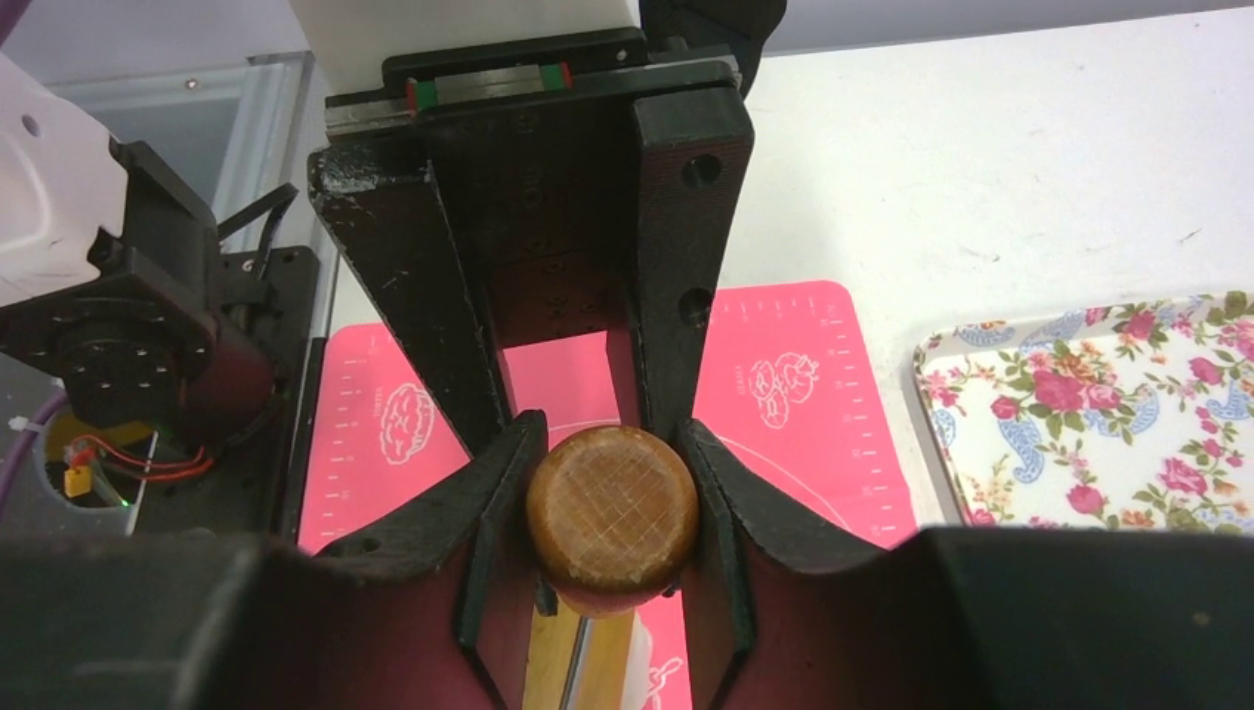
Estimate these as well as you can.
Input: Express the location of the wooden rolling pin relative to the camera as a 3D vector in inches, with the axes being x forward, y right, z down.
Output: (3.8, -0.1, 0.8)
